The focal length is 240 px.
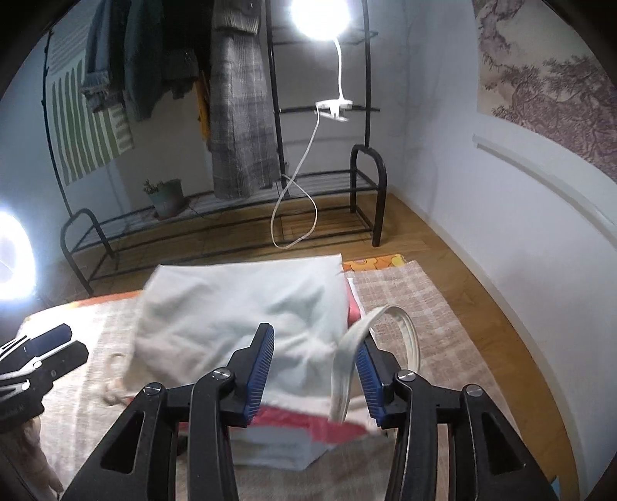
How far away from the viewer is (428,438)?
0.147ft

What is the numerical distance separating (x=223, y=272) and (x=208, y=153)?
111.8 centimetres

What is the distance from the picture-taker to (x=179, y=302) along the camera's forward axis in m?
0.224

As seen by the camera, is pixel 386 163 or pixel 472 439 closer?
pixel 472 439

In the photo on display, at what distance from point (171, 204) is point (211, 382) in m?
0.941

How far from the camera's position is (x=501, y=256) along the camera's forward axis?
65.3 cm

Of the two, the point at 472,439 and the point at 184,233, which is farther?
the point at 184,233

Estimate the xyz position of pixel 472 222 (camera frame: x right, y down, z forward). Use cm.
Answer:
(66.1, -17.9, 79.4)

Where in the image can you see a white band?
(409, 332)

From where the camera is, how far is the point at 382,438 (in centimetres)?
19.5

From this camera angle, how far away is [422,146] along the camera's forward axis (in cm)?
102.0

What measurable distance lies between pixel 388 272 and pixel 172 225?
123.3 centimetres

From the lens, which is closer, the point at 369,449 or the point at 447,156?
the point at 369,449

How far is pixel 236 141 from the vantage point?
0.546 metres

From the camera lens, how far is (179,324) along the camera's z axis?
0.211 metres

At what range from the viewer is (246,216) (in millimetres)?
1212

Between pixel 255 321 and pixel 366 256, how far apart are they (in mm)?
790

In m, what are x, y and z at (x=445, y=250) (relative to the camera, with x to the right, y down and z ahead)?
(0.620, -0.076, 0.959)
